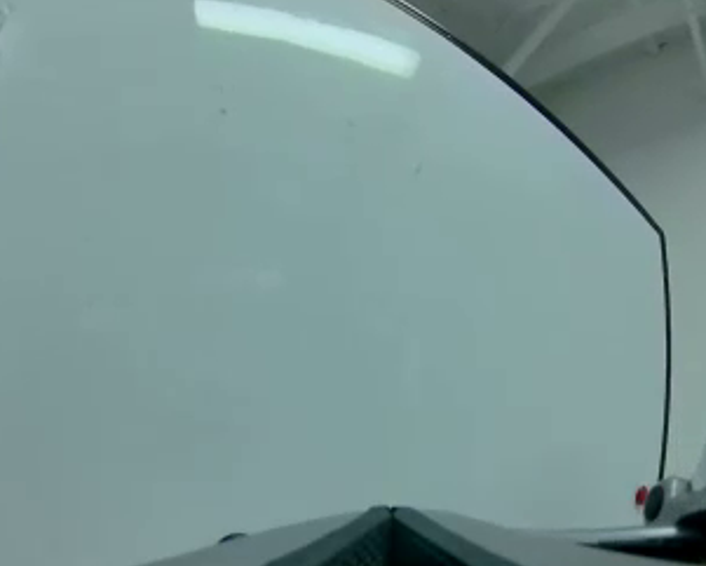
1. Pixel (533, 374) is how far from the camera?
31.5 cm
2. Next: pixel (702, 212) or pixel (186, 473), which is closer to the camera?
Pixel (186, 473)
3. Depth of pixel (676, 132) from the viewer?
127.9 cm
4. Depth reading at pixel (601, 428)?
34.6 cm
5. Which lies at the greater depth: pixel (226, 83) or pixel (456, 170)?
Pixel (456, 170)
